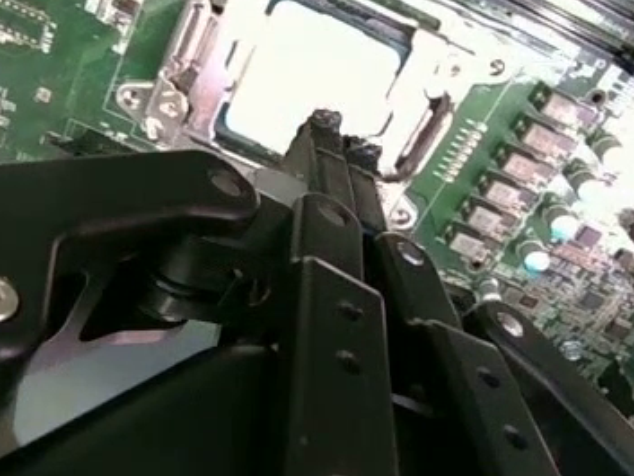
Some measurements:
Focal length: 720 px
Measured in 3D, the distance from the point at x=178, y=410 to the point at x=561, y=320 is 20.9 centimetres.
The distance from the camera to the point at x=579, y=286 is 25.0 centimetres.
The scene depth at the point at x=548, y=437 is 10.7 centimetres.
Depth-wise, of the point at x=178, y=410 and the point at x=616, y=437, the nearer is the point at x=178, y=410.
